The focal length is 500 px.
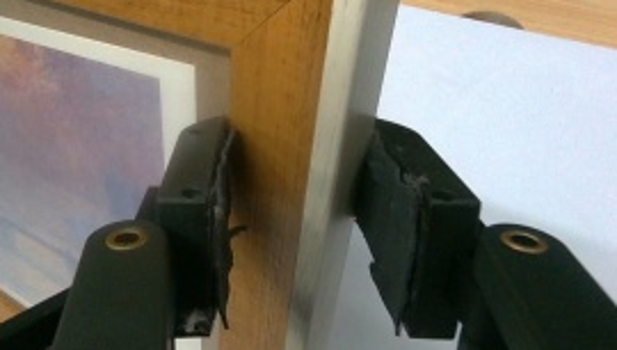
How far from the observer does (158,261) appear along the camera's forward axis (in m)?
0.063

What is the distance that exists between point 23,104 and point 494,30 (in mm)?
287

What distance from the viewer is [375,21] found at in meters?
0.078

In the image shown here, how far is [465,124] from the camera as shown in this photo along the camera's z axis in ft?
0.936

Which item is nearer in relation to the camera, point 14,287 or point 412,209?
point 412,209

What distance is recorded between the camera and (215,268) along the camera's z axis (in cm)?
7.3

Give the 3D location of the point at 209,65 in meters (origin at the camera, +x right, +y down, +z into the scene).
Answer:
(-0.019, -0.021, 0.094)

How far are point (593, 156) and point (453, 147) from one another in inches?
2.58

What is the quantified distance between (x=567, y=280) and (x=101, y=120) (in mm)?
101

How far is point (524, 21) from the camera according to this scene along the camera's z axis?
359 mm

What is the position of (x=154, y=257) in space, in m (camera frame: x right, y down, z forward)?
(-0.020, 0.011, 0.063)

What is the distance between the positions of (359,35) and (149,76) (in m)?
0.049

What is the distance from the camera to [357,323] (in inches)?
8.86

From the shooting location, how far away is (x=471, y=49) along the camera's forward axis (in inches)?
12.57

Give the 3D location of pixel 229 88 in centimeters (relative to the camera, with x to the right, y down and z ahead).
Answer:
(-1.5, -1.7, 9.4)

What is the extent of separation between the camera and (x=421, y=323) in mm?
83

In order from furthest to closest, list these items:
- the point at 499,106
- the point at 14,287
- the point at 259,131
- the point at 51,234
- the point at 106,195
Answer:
the point at 499,106 → the point at 14,287 → the point at 51,234 → the point at 106,195 → the point at 259,131

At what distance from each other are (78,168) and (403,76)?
221mm

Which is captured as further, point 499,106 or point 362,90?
point 499,106

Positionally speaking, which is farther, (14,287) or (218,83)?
(14,287)

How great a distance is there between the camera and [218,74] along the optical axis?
9.4cm

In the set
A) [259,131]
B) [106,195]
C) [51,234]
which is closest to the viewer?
[259,131]

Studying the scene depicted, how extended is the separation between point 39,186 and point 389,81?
0.216 meters
